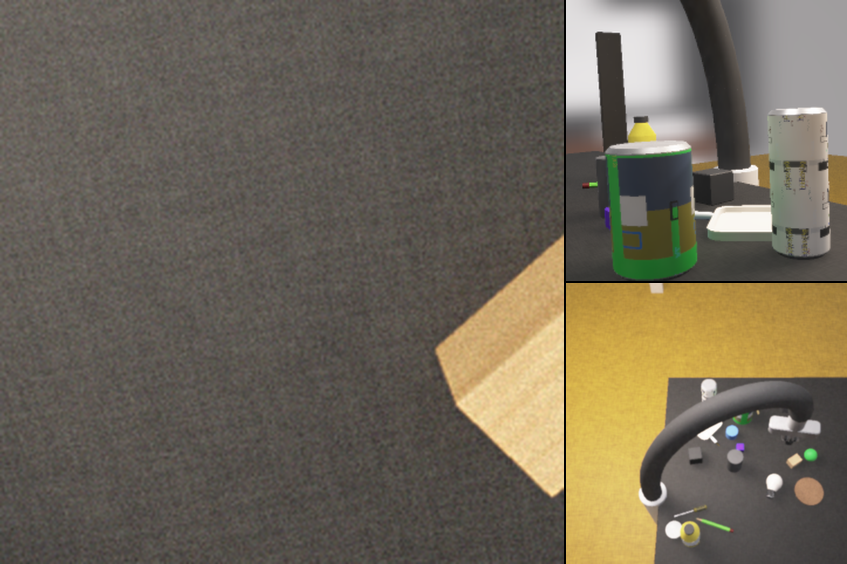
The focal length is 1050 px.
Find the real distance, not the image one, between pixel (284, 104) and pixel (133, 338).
58 mm
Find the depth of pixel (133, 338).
219 mm
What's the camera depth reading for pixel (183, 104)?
204 mm
